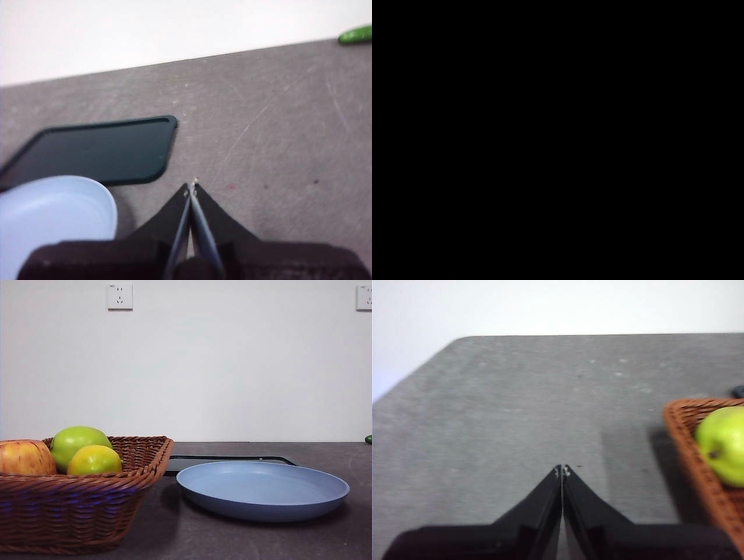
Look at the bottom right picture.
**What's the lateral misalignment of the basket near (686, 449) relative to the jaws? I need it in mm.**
Right 105 mm.

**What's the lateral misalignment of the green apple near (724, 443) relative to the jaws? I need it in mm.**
Right 137 mm.

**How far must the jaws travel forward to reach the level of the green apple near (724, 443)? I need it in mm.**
89 mm.

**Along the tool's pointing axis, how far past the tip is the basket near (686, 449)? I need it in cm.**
8.8 cm.

